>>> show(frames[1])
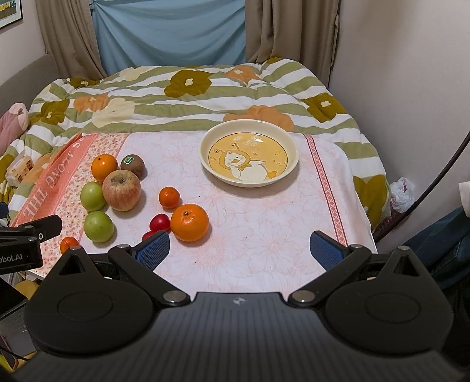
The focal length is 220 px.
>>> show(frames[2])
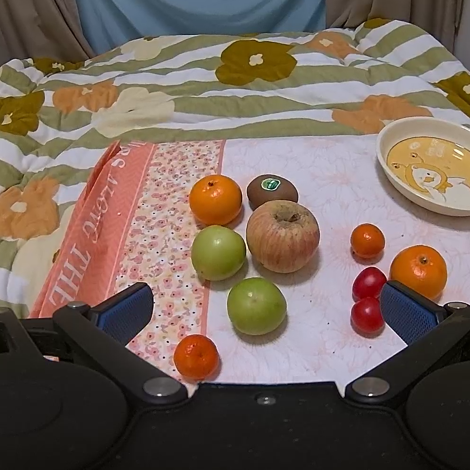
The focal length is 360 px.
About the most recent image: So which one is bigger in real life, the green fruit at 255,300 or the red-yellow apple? the red-yellow apple
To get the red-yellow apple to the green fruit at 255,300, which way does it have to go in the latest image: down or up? down
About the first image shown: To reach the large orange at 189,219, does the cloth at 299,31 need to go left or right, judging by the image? left
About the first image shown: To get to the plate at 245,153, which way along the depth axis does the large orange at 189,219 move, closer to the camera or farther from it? farther
